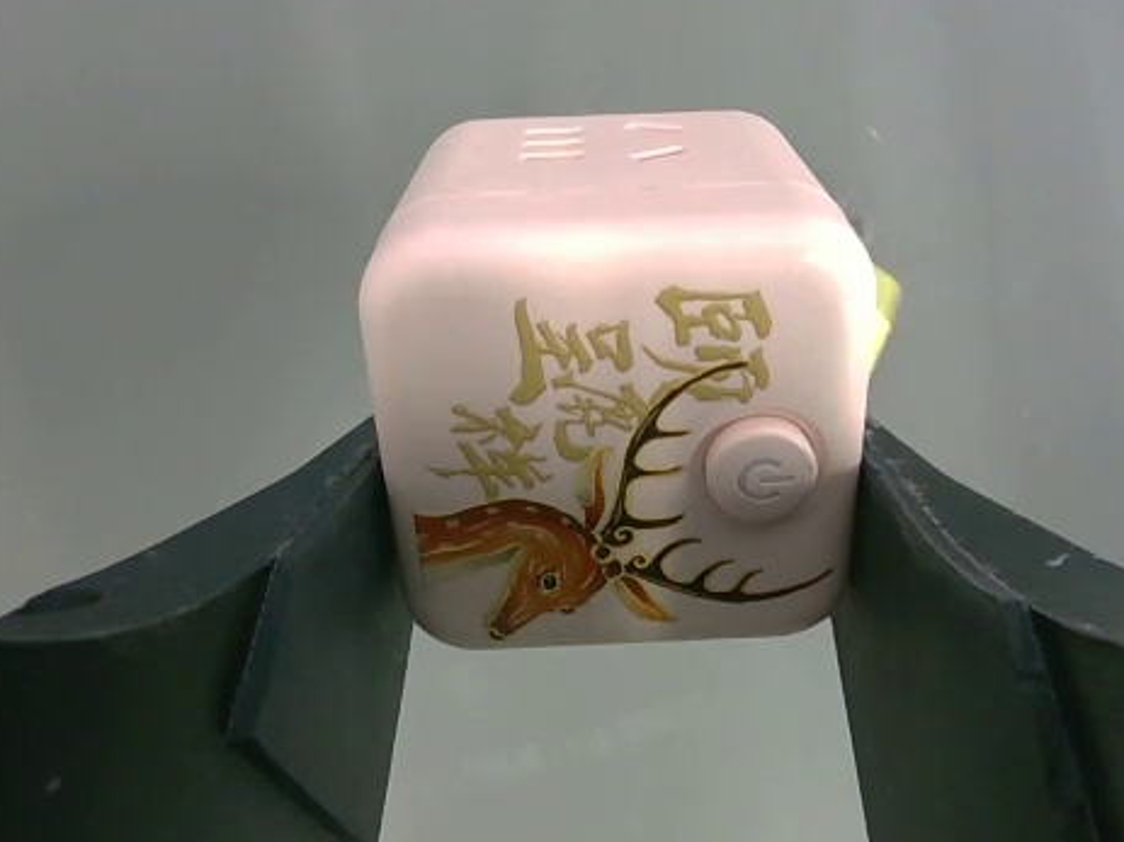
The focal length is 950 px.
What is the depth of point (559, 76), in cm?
26.8
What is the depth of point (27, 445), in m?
0.21
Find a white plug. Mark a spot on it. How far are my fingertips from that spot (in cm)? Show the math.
Where the fingertips would meet: at (623, 424), depth ≈ 14.9 cm
White plug: at (622, 323), depth ≈ 10.3 cm
Forward = object depth - fingertip depth = 10.3 - 14.9 = -4.6 cm
Right of the fingertips ≈ 0.0 cm
Down from the fingertips ≈ -1.7 cm
Total distance = √(forward² + right² + down²) = √((-4.6)² + 0.0² + (-1.7)²) = 4.9 cm
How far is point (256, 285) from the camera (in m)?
0.23
